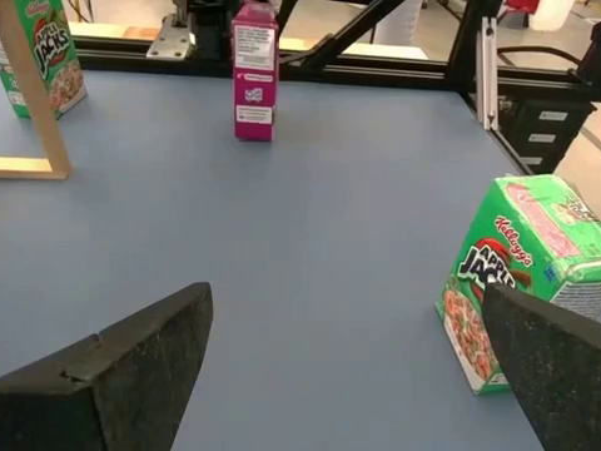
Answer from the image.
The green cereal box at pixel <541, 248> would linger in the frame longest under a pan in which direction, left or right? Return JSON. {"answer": "right"}
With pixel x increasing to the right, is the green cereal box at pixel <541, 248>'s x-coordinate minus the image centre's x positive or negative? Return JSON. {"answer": "positive"}
